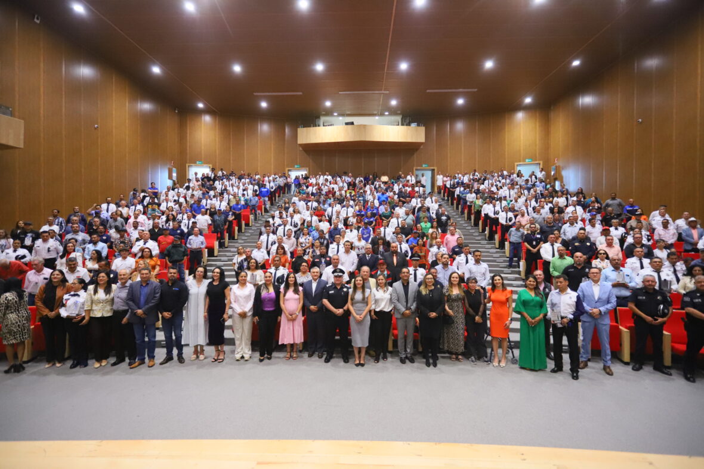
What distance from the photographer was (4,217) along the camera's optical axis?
921 cm

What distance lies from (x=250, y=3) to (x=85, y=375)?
8769 mm

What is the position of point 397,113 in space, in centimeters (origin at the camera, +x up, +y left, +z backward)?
(666, -251, -2041)

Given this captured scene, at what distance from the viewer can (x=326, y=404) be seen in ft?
13.6

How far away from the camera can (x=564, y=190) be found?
46.9 ft

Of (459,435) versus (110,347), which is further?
(110,347)

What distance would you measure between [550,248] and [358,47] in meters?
8.51

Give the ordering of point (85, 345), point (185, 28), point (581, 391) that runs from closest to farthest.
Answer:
point (581, 391) → point (85, 345) → point (185, 28)

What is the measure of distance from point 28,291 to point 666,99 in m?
15.6

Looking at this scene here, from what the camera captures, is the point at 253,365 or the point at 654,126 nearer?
the point at 253,365

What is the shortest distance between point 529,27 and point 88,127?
46.1 ft

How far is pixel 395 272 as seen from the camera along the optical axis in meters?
7.08

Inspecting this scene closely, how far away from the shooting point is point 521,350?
5145mm

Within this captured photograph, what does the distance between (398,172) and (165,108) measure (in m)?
12.6

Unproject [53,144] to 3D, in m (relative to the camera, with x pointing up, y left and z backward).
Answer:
(2.63, 8.70, -10.82)

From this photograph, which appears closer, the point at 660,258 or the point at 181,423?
the point at 181,423

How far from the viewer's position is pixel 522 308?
5.18 m

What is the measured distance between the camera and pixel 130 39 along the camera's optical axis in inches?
444

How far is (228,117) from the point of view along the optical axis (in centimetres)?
2073

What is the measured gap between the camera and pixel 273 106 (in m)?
18.9

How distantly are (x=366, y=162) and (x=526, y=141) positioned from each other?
342 inches

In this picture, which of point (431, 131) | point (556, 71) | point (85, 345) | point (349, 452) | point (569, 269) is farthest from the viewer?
point (431, 131)

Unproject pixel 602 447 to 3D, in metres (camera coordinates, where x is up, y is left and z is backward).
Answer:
(-1.94, -2.28, -3.37)
